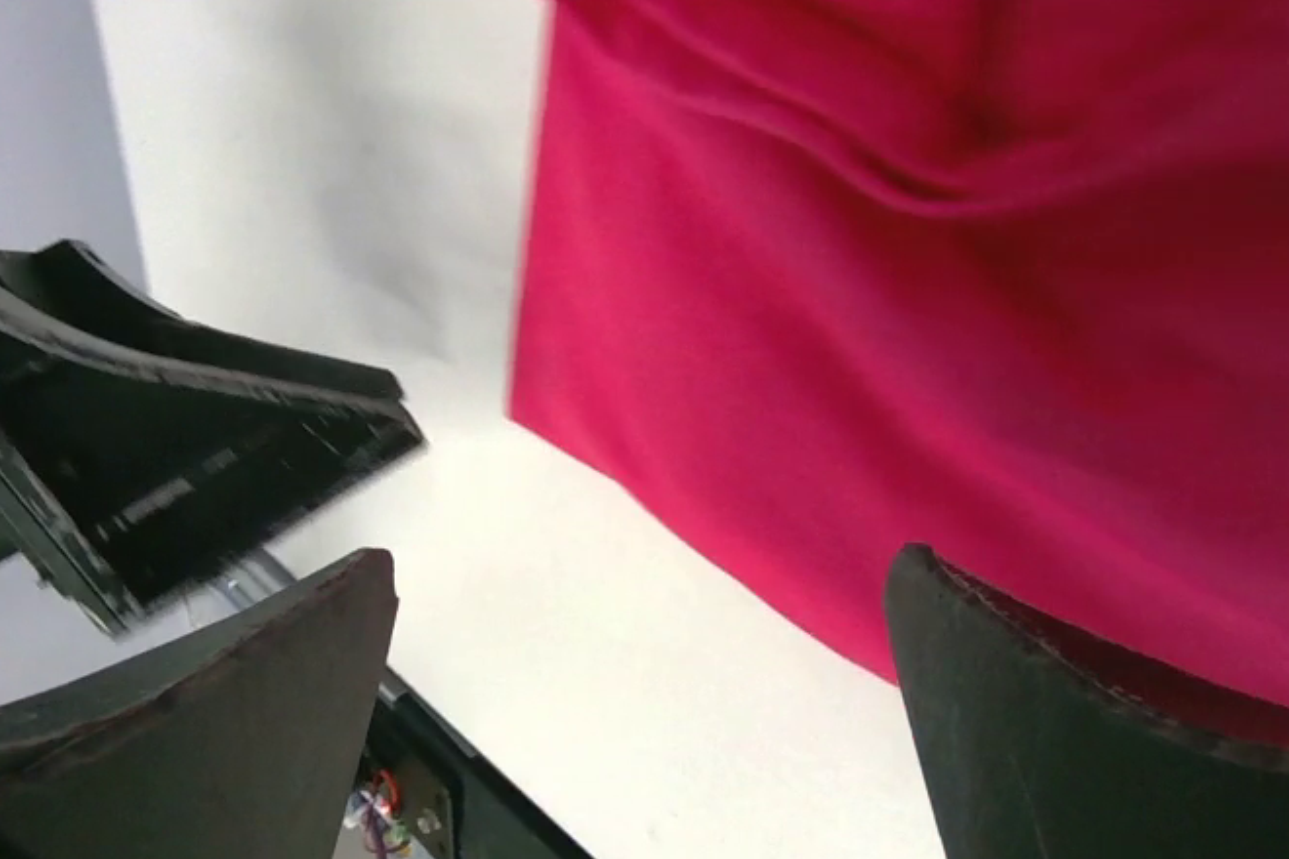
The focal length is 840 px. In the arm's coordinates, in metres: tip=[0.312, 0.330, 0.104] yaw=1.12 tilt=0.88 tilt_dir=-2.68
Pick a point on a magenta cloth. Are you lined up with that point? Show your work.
Magenta cloth: pixel (1000, 260)
Spot straight below the gripper: (836, 454)
Offset right in the image ≈ 0.028 m
Offset up in the image ≈ 0.046 m
Image right, in the arm's axes = (cos(yaw), sin(yaw)) = (cos(1.12), sin(1.12)) = (0.436, 0.900)
Image up, in the arm's axes = (-sin(yaw), cos(yaw)) = (-0.900, 0.436)
Move = offset right × image right + offset up × image up = 0.028 × (0.436, 0.900) + 0.046 × (-0.900, 0.436) = (-0.029, 0.045) m
Goal = tip + move = (0.312, 0.330) + (-0.029, 0.045) = (0.283, 0.375) m
Length of the move = √((-0.029)² + 0.045²) = 0.054 m
Lined up (within 0.02 m)? 0.054 ≥ 0.02, so no
